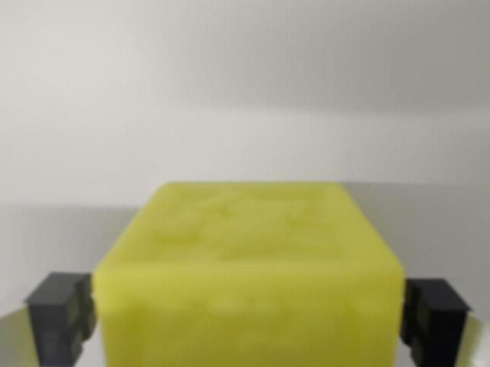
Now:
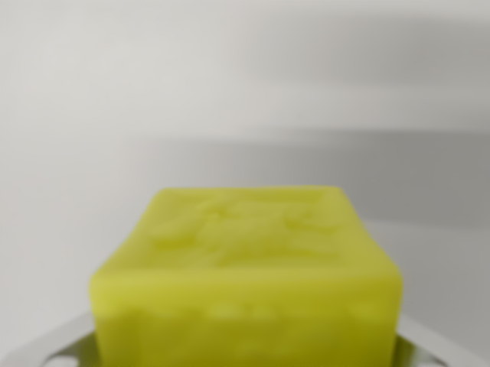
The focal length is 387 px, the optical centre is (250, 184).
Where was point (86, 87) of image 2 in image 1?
out of view
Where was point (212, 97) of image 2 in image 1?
[178, 124]
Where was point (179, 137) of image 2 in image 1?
[114, 201]
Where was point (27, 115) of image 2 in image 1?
out of view
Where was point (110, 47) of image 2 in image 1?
out of view
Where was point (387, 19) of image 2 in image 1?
out of view
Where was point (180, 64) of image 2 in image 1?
[108, 56]
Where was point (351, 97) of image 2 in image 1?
[464, 123]
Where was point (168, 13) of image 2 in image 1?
out of view
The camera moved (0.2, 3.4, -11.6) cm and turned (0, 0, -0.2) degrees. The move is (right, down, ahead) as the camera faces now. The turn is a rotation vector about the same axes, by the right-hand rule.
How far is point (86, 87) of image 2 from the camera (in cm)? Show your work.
Same point in image 1: out of view, so can't triangulate
Estimated depth: about 22.6 cm
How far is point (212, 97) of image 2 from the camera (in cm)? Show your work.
Same point in image 1: (178, 124)
Lens distortion: small
With the camera's turn undone = (178, 124) rotated by (0, 0, 0.2) degrees = (178, 124)
Parallax in x = 178 - 212 = -34 px
Pixels from centre = 178 - 250 = -72 px
Depth = (focal length * move right - pixels from centre * move ahead) / parallax = (387 * 0.2 - (-72) * (-11.6)) / (-34) = (77.4 - 835.2) / (-34) = -757.8 / (-34) = 22.3 cm
